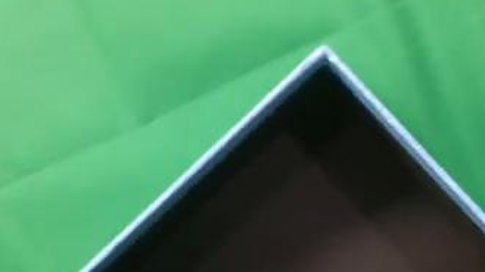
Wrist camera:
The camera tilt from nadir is 12°.
